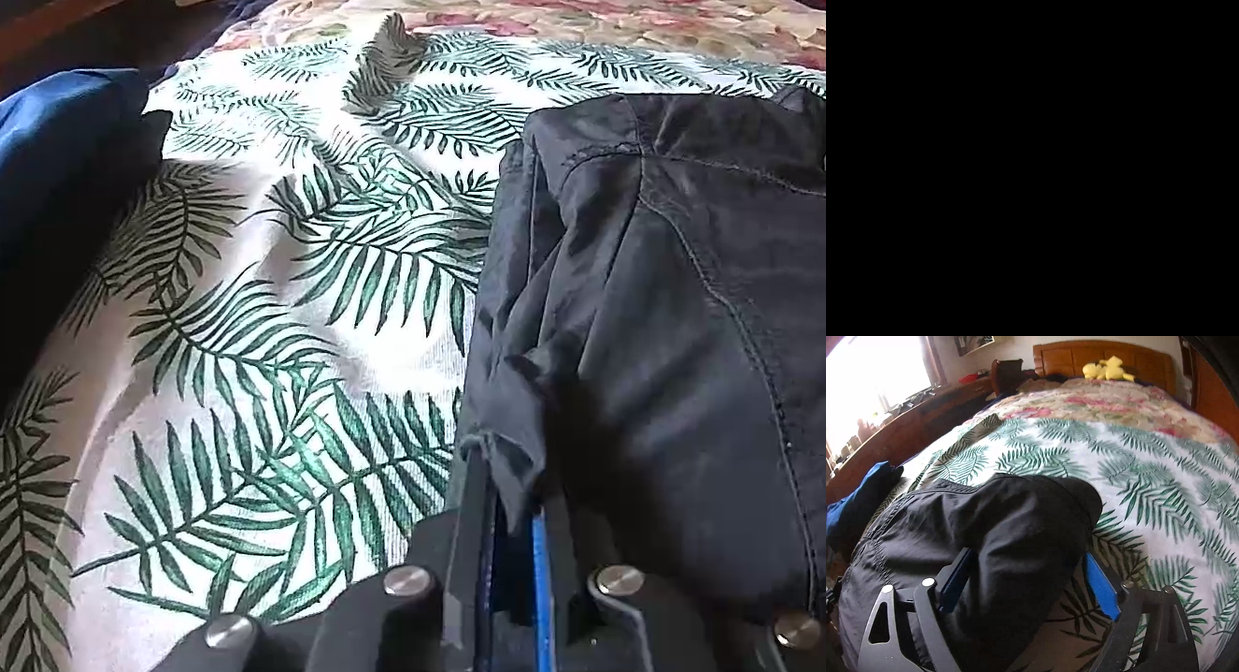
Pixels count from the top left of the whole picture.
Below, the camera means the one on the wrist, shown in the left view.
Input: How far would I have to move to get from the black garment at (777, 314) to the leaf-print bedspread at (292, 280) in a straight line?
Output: About 20.5 cm apart.
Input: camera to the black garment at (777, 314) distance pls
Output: The black garment at (777, 314) sits about 13.5 cm away.
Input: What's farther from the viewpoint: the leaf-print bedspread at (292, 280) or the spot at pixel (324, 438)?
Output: The leaf-print bedspread at (292, 280) is further.
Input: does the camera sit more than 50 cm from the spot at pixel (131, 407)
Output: No
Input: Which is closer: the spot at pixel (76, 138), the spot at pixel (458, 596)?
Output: the spot at pixel (458, 596)
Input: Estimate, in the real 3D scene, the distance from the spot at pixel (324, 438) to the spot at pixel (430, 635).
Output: About 12.7 cm.
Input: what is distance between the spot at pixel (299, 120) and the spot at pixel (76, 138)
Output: It comes to 19.6 cm.
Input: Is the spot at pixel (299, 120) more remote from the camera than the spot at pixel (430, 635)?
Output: Yes
